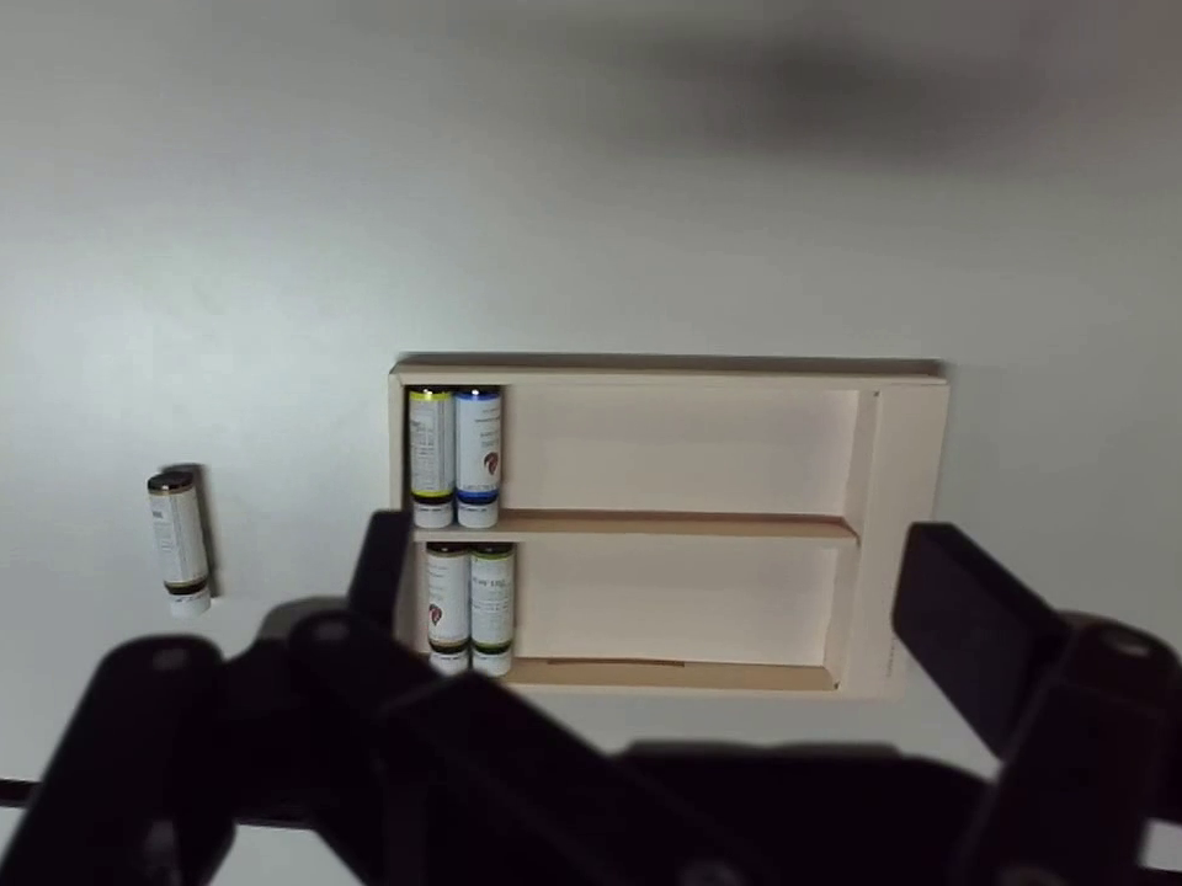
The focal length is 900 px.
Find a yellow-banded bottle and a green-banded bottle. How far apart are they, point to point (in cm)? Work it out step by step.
Yellow-banded bottle: pixel (432, 447), depth ≈ 47.2 cm
Green-banded bottle: pixel (493, 602), depth ≈ 50.1 cm
Difference in the image plane ≈ 9.2 cm
Depth difference = 50.1 − 47.2 = 2.9 cm
Straight-line distance = √(difference in the image plane² + depth difference²) = √(9.2² + 2.9²) = 9.6 cm
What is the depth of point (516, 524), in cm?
49.5
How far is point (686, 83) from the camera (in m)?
0.442
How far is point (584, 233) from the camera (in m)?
0.462
